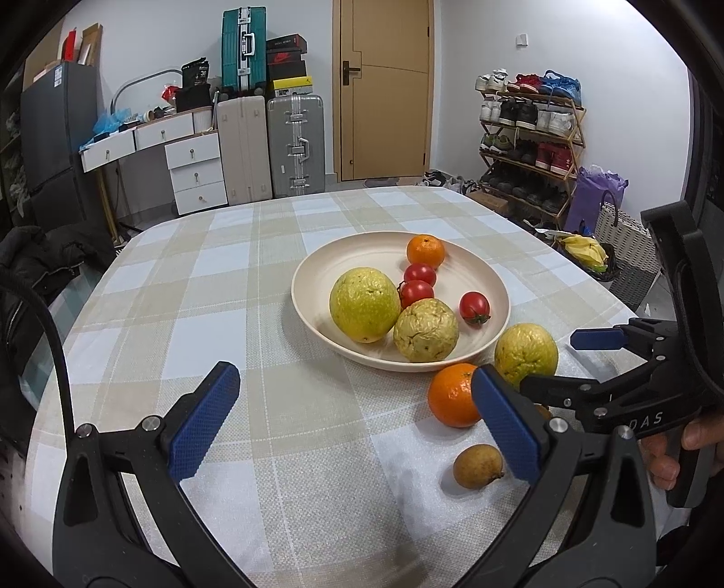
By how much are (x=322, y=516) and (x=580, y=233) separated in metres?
1.205

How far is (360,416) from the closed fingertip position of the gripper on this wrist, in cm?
8.8

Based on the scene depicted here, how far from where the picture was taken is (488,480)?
12.3 cm

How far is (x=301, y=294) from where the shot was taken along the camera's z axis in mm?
281

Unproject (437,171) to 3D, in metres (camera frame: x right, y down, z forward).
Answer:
(0.896, -1.227, 2.754)

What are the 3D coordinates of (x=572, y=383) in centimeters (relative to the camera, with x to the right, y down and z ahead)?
(14.0, 6.4, 13.0)

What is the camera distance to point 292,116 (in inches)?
63.92

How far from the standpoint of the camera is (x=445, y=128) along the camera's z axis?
2.504 m

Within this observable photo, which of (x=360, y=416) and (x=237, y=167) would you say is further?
(x=237, y=167)

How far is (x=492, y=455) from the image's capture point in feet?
0.436

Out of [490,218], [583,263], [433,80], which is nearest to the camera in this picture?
[490,218]

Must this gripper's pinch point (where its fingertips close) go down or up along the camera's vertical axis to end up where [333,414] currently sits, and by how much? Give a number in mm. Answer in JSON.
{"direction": "down", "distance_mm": 63}

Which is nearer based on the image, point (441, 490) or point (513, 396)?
point (513, 396)

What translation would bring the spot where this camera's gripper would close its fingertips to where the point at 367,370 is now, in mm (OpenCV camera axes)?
(11, 38, 99)

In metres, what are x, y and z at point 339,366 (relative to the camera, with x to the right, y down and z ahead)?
(-0.013, 0.070, 0.232)

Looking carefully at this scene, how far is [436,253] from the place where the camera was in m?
0.335

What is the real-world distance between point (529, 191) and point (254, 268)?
1899 millimetres

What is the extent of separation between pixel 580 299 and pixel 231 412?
43.6 cm

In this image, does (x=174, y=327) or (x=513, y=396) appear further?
(x=174, y=327)

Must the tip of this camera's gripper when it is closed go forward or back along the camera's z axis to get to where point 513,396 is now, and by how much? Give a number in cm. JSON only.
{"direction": "back", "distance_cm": 5.6}

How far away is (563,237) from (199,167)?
86.21 inches

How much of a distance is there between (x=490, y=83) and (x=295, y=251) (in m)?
2.037

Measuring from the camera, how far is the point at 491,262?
37.0 cm

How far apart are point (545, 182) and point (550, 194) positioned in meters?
0.161

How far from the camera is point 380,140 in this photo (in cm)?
248.1

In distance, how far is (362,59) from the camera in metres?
1.947

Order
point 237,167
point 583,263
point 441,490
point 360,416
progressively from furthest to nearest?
point 237,167
point 583,263
point 360,416
point 441,490
